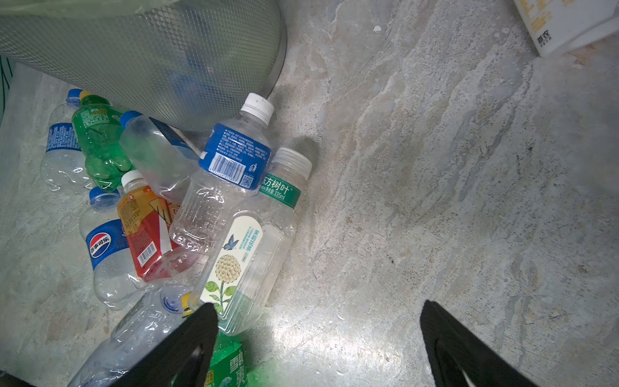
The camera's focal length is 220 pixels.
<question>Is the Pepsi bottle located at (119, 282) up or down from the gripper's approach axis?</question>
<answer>For pointing at the Pepsi bottle located at (119, 282), the required vertical shift in the gripper's frame is down.</answer>
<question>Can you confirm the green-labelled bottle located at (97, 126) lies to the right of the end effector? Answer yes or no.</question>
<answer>no</answer>
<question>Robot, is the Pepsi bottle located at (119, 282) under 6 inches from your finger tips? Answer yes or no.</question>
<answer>no</answer>
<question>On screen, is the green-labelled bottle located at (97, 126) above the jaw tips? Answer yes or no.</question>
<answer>Yes.</answer>
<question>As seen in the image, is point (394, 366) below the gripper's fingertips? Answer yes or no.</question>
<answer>Yes.</answer>
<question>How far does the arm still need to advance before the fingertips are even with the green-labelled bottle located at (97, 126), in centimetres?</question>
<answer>Around 23.1 centimetres forward.</answer>
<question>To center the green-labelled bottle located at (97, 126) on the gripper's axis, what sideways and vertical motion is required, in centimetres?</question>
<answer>It's 28.5 centimetres left and 2.9 centimetres up in the gripper's frame.</answer>
